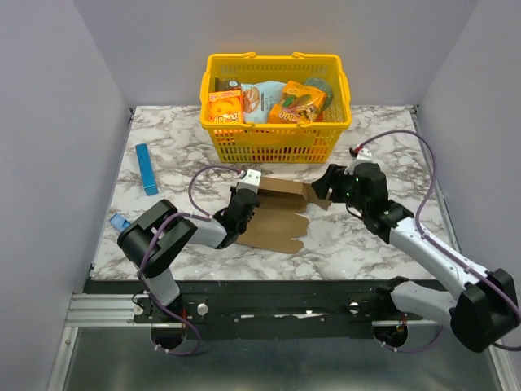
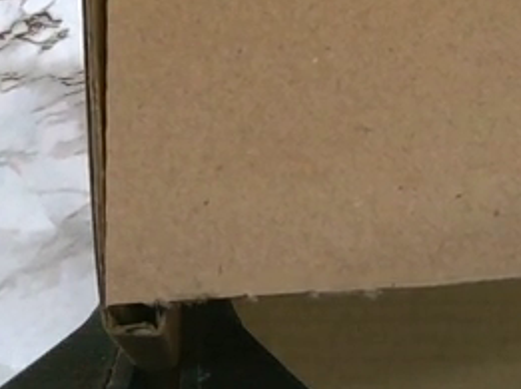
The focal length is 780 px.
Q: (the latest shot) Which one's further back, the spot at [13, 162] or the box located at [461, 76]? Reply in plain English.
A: Between the spot at [13, 162] and the box located at [461, 76], the one lying at greater depth is the spot at [13, 162].
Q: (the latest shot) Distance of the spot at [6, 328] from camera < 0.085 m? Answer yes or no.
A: No
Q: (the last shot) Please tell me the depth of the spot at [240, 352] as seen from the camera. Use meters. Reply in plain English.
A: Along the camera's viewing axis, the spot at [240, 352] is 0.098 m out.
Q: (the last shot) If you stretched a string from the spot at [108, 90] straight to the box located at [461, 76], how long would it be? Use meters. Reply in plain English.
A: The real-world distance between the spot at [108, 90] and the box located at [461, 76] is approximately 0.040 m.
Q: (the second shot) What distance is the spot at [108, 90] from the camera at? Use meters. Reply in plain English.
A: The z-distance from the camera to the spot at [108, 90] is 0.089 m.
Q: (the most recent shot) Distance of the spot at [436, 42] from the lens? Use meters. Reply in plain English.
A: The distance from the camera to the spot at [436, 42] is 0.091 m.
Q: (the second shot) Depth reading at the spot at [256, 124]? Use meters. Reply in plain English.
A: The range from the camera to the spot at [256, 124] is 0.088 m.
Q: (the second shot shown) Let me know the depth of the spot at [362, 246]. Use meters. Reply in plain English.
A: The range from the camera to the spot at [362, 246] is 0.083 m.
